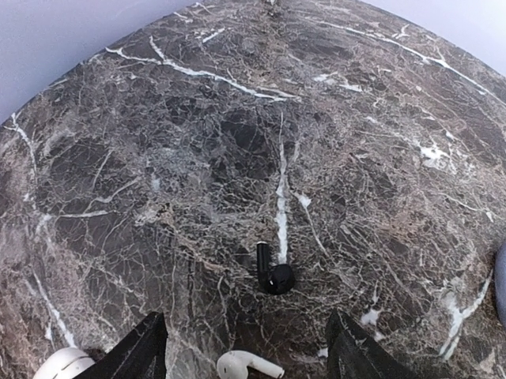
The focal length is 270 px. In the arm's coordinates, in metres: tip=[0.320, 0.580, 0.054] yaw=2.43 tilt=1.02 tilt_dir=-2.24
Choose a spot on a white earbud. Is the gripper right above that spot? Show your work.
White earbud: at (232, 365)
Going straight down, the gripper lands at: (252, 332)
Gap right in the picture ≈ -0.009 m
Gap up in the picture ≈ -0.017 m
Picture right, in the arm's axes = (cos(yaw), sin(yaw)) = (cos(2.43), sin(2.43)) = (-0.757, 0.653)
Picture up, in the arm's axes = (-sin(yaw), cos(yaw)) = (-0.653, -0.757)
Move = gap right · picture right + gap up · picture up = -0.009 · (-0.757, 0.653) + (-0.017) · (-0.653, -0.757) = (0.018, 0.007) m
New position = tip + move = (0.320, 0.580) + (0.018, 0.007) = (0.338, 0.587) m
Distance to move = √(0.018² + 0.007²) = 0.019 m
Lined up (within 0.02 m)? 0.019 < 0.02, so yes
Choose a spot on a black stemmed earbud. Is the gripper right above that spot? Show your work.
Black stemmed earbud: at (277, 280)
Going straight down, the gripper lands at: (252, 332)
Gap right in the picture ≈ 0.014 m
Gap up in the picture ≈ 0.027 m
Picture right, in the arm's axes = (cos(yaw), sin(yaw)) = (cos(2.43), sin(2.43)) = (-0.757, 0.653)
Picture up, in the arm's axes = (-sin(yaw), cos(yaw)) = (-0.653, -0.757)
Move = gap right · picture right + gap up · picture up = 0.014 · (-0.757, 0.653) + 0.027 · (-0.653, -0.757) = (-0.028, -0.011) m
New position = tip + move = (0.320, 0.580) + (-0.028, -0.011) = (0.292, 0.569) m
Distance to move = √((-0.028)² + (-0.011)²) = 0.030 m
Lined up (within 0.02 m)? 0.030 ≥ 0.02, so no
